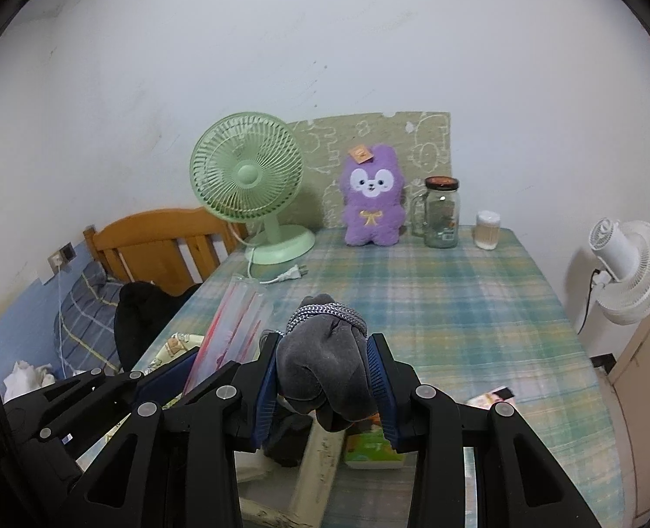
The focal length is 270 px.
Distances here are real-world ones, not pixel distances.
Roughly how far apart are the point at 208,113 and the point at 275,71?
21.1 centimetres

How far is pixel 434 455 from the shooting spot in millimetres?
49

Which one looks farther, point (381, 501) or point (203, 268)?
point (203, 268)

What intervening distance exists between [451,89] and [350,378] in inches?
24.12

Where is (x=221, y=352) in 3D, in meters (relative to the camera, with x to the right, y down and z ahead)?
(-0.057, 0.048, 0.134)

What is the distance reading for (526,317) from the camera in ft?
1.040

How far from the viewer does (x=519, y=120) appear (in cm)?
43.0

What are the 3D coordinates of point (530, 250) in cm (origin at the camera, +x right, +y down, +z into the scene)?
(56.2, -4.3, 57.8)

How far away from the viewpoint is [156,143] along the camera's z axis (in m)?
0.647

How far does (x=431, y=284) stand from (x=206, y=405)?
16.59 inches

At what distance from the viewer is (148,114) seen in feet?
1.963

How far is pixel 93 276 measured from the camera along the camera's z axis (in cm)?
89.8

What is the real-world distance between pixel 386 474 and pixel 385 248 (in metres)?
0.435

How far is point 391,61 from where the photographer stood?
44.4cm

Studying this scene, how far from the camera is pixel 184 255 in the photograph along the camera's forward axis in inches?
33.35

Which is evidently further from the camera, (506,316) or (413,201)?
(413,201)

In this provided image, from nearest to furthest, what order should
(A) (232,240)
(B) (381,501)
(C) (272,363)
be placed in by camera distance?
(C) (272,363), (B) (381,501), (A) (232,240)

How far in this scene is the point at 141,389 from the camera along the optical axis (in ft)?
0.307

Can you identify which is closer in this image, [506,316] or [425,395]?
[425,395]

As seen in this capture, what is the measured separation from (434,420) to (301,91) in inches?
25.25

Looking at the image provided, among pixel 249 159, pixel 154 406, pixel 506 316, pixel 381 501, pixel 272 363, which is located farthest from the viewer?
pixel 249 159

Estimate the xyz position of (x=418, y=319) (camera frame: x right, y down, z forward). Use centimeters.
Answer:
(13.4, 8.0, 36.5)

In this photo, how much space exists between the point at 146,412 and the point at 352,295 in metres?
0.393
